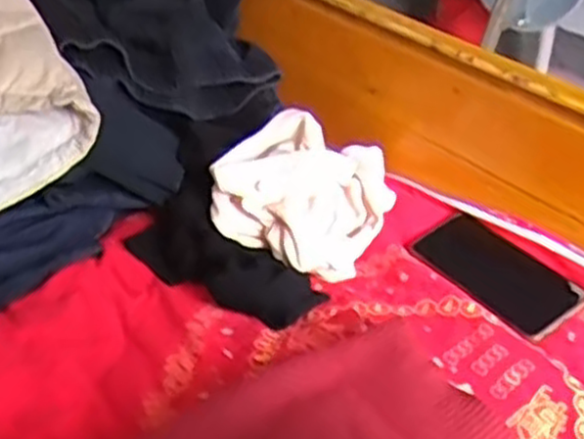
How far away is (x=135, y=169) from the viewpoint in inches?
33.23

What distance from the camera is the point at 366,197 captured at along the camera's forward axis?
79.1cm

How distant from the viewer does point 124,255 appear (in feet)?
2.61

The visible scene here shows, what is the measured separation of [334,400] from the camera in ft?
1.86

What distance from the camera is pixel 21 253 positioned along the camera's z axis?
29.66 inches

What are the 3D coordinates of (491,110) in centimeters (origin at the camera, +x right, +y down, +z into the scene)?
(19.2, -10.5, 74.6)

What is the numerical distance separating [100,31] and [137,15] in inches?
1.90

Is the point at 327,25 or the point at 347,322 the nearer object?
the point at 347,322

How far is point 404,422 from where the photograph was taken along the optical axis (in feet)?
1.85

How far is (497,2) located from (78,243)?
62.29 inches

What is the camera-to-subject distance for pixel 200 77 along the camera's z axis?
0.86 m

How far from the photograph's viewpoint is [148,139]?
85.5cm

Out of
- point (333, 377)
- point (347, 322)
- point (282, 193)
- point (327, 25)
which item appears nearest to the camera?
point (333, 377)

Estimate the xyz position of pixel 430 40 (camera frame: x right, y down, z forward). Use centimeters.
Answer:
(13.9, -17.9, 77.9)

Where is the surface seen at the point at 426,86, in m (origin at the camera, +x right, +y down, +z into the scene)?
(0.137, -0.134, 0.786)

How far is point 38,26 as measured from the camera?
811 mm

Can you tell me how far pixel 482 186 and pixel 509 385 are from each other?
0.25 meters

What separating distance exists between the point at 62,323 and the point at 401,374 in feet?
1.03

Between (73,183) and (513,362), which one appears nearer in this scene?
(513,362)

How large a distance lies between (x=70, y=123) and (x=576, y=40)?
1.93 m

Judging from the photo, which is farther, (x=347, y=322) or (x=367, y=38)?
(x=367, y=38)

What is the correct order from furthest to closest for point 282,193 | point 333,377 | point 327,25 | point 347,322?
point 327,25 > point 282,193 > point 347,322 > point 333,377

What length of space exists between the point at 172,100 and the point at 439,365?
0.43 metres
